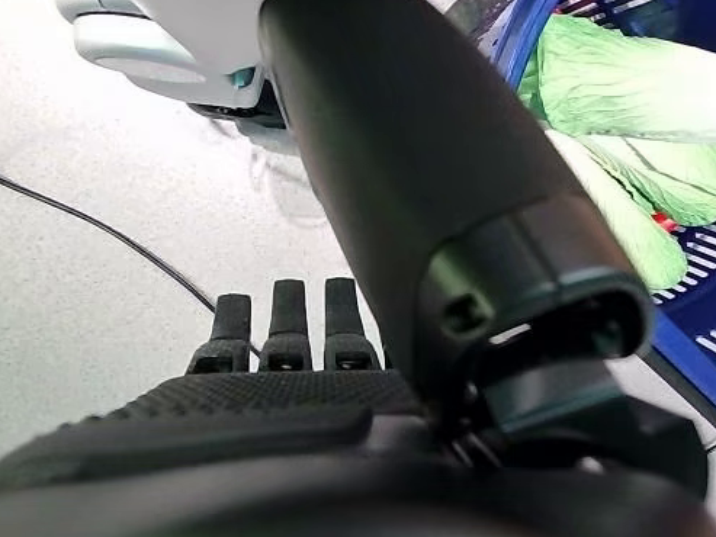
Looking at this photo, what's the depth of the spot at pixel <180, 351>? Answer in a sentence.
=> Relative to the camera, the spot at pixel <180, 351> sits at a depth of 63.6 centimeters.
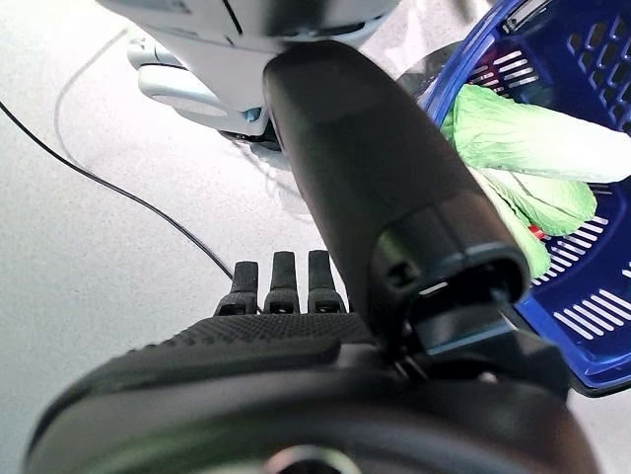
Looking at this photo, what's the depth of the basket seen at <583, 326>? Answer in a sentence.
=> Relative to the camera, the basket seen at <583, 326> sits at a depth of 41.9 centimeters.
